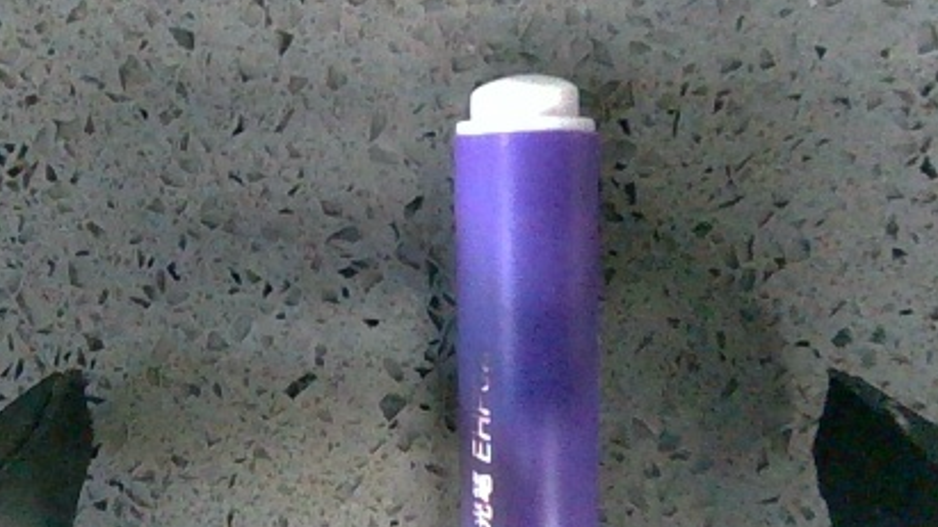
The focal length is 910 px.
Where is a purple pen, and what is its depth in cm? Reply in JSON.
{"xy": [526, 158], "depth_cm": 9.3}
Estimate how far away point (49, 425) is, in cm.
9.1
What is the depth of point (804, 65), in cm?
10.7
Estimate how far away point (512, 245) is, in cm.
9.4
